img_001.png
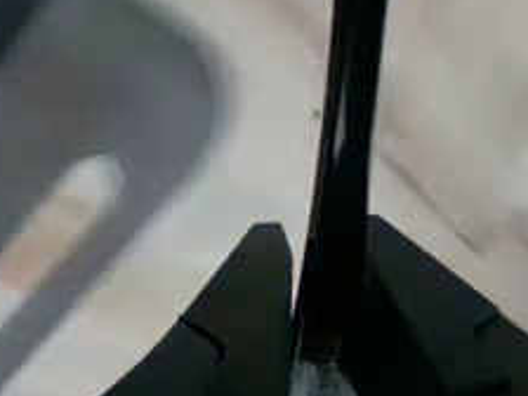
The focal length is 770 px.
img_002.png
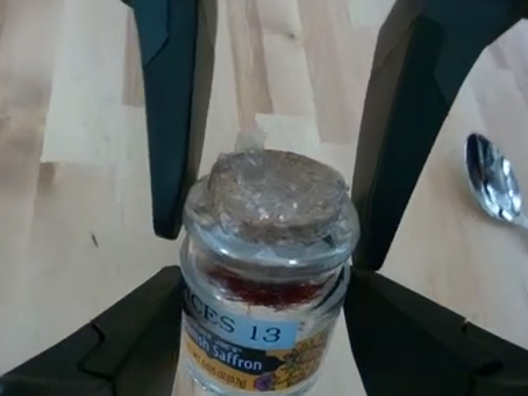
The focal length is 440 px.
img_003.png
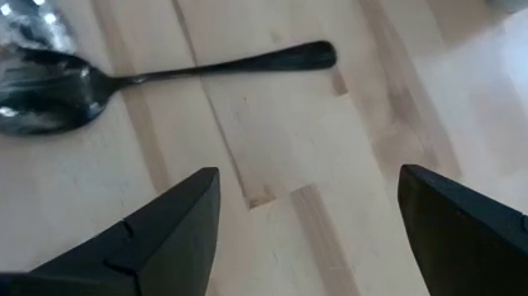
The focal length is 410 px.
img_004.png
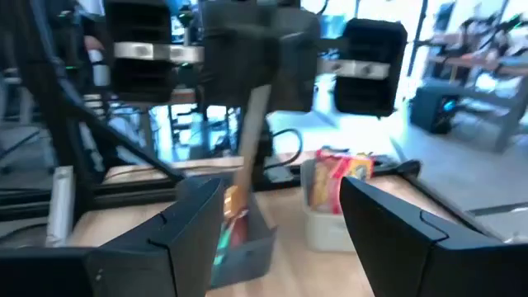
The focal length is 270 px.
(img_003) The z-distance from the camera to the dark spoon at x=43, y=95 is 19.6 centimeters.
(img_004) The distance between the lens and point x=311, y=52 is 15.6 centimeters.
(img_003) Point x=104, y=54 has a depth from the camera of 22.8 centimeters.
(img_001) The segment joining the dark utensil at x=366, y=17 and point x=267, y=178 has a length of 24.3 centimeters.
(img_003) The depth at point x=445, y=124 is 27.7 centimeters.
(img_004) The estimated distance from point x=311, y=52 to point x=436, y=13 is 454.5 centimeters.
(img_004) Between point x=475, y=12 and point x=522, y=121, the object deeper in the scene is point x=475, y=12.
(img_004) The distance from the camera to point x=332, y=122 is 341.7 centimeters.
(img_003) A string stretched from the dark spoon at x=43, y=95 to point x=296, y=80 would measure 13.8 centimeters.
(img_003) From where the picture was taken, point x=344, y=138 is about 25.7 centimeters away.
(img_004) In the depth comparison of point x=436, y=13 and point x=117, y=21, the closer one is point x=117, y=21.
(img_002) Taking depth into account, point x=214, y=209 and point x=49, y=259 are 17.0 centimeters apart.
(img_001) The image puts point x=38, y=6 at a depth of 21.9 centimeters.
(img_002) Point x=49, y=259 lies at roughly 22.3 centimeters from the camera.
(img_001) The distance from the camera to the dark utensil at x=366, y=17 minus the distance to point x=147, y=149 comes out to -19.6 centimeters.
